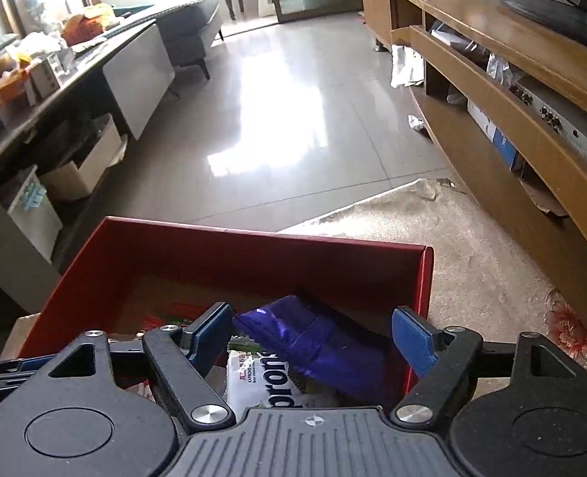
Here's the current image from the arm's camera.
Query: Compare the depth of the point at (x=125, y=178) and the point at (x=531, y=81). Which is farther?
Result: The farther one is the point at (x=125, y=178).
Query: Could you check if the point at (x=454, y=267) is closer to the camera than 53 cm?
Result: yes
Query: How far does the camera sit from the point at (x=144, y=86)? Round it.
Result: 105 cm, roughly.
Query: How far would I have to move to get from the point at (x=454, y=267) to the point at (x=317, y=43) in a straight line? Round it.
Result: roughly 169 cm
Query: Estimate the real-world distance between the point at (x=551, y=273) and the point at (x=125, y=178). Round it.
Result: Approximately 112 cm.
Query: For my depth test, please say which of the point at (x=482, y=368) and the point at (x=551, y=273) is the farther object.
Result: The point at (x=551, y=273) is the farther one.
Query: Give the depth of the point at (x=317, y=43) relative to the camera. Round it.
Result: 159 cm.
